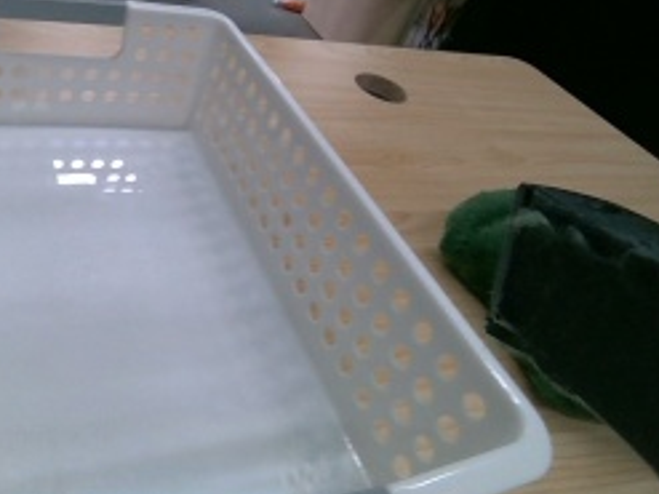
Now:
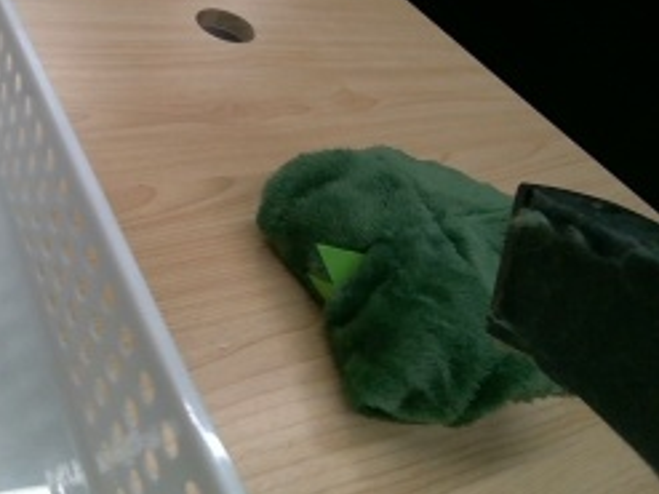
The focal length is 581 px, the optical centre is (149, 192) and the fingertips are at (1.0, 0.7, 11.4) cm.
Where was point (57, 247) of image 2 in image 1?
[314, 246]
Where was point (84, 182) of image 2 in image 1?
[355, 192]
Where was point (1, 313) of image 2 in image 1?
[242, 299]
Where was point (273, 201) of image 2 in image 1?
[458, 229]
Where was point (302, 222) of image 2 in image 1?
[488, 247]
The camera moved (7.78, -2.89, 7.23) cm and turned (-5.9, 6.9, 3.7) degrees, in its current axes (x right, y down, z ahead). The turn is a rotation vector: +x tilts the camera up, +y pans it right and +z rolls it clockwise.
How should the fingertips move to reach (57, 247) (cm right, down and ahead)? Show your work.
In image 1: (314, 246)
Lens distortion: small
Without the rotation = (314, 246) rotated by (5.9, -6.9, -3.7) degrees = (241, 177)
Shift in x = 241 - 57 = 184 px
Pixels from centre = 241 - 149 = 92 px
Depth = (focal length * move right - pixels from centre * move ahead) / shift = (581 * 7.78 - 92 * 7.23) / 184 = (4520.18 - 665.16) / 184 = 3855.02 / 184 = 21.0 cm
Right of the camera = (x - centre x) * depth / focal length = (57 - 149) * 21.0 / 581 = -3.3 cm
Down from the camera = (y - centre y) * depth / focal length = (247 - 192) * 21.0 / 581 = 2.0 cm
From the fingertips = (right, down, depth) - fingertips = (-3.3, 2.0, 21.0) - (1.0, 0.7, 11.4) = (-4.3, 1.3, 9.6) cm
If I closed now, would that point be between the fingertips? no
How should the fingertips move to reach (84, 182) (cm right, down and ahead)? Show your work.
In image 1: (355, 192)
Lens distortion: small
Without the rotation = (355, 192) rotated by (5.9, -6.9, -3.7) degrees = (278, 122)
Shift in x = 278 - 84 = 194 px
Pixels from centre = 278 - 149 = 129 px
Depth = (focal length * move right - pixels from centre * move ahead) / shift = (581 * 7.78 - 129 * 7.23) / 194 = (4520.18 - 932.67) / 194 = 3587.51 / 194 = 18.5 cm
Right of the camera = (x - centre x) * depth / focal length = (84 - 149) * 18.5 / 581 = -2.1 cm
Down from the camera = (y - centre y) * depth / focal length = (182 - 192) * 18.5 / 581 = -0.3 cm
From the fingertips = (right, down, depth) - fingertips = (-2.1, -0.3, 18.5) - (1.0, 0.7, 11.4) = (-3.1, -1.0, 7.1) cm
If I closed now, would that point be between the fingertips? no
